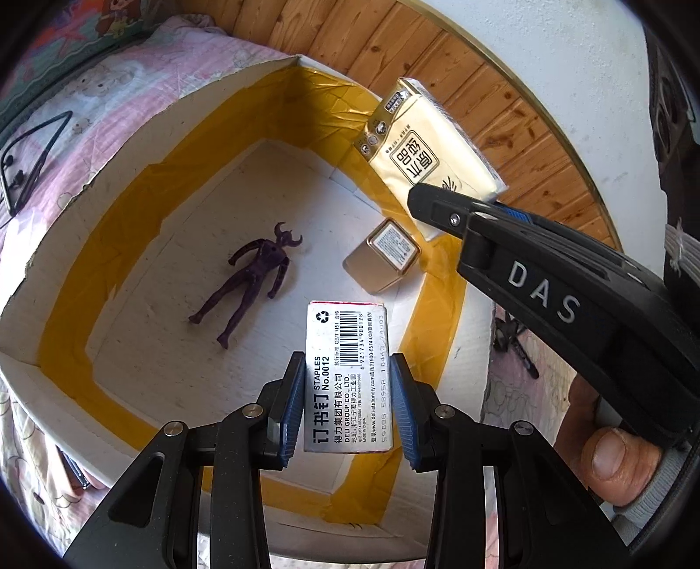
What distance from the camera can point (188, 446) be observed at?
2.41 inches

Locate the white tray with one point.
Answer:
(130, 183)

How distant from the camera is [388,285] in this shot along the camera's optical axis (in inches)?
9.55

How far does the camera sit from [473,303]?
0.17m

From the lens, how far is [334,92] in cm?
20.3

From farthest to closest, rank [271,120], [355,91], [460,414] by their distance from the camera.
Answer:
[271,120]
[355,91]
[460,414]

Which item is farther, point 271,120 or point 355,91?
point 271,120

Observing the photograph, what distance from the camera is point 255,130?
231 mm

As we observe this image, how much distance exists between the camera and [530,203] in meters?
0.50

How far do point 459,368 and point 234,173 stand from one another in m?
0.26

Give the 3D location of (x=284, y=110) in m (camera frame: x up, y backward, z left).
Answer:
(0.186, -0.230, 0.064)

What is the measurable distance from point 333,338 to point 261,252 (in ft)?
0.42

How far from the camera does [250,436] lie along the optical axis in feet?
0.23

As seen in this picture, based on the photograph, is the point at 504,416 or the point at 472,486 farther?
the point at 504,416

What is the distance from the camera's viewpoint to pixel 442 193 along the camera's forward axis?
0.11 m

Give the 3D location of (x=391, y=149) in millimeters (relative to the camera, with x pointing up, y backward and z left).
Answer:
(72, -125, -23)

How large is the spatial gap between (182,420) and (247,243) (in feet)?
0.49

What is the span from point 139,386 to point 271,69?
269 millimetres
